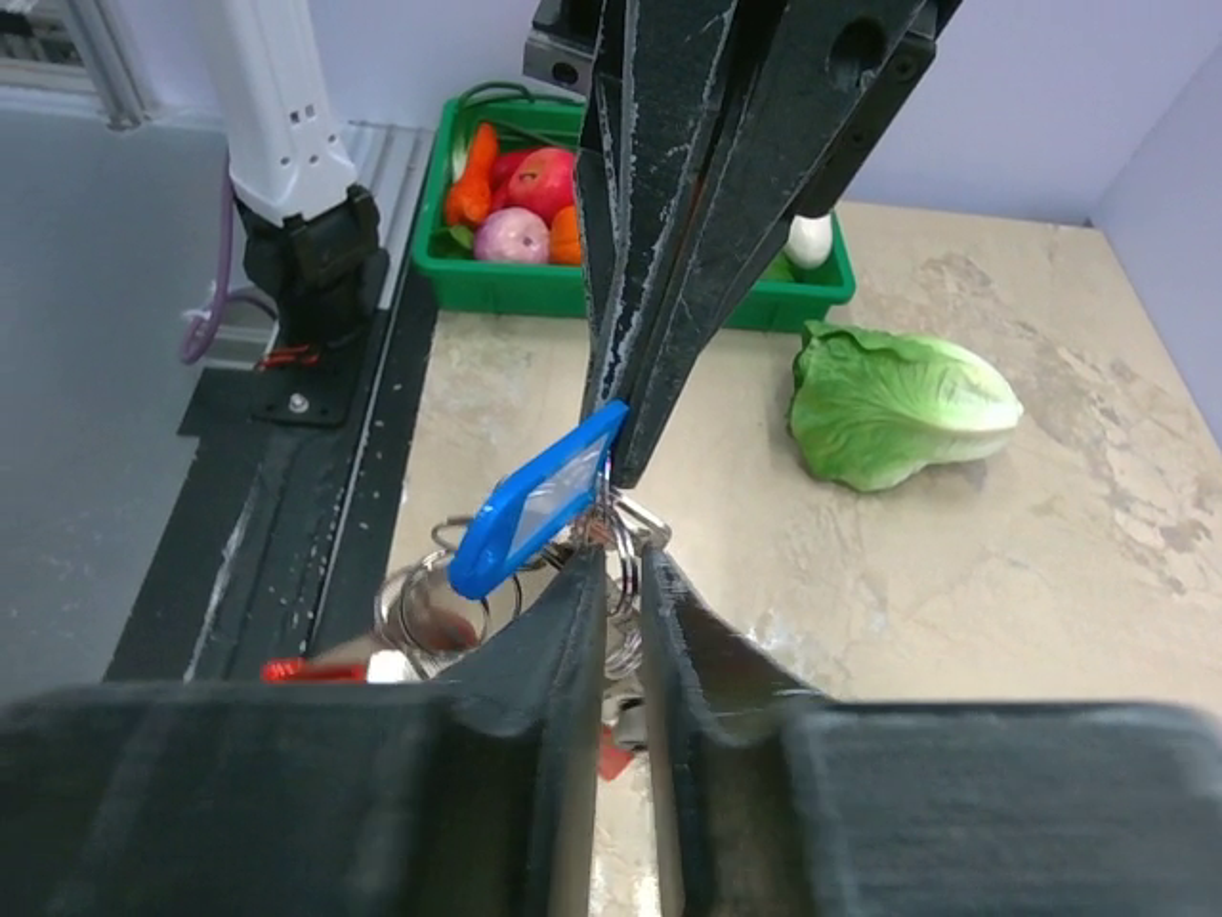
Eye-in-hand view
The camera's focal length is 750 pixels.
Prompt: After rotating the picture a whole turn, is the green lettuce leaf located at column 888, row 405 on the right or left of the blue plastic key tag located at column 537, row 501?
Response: right

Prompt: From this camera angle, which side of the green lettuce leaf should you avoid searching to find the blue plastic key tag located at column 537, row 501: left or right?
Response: right

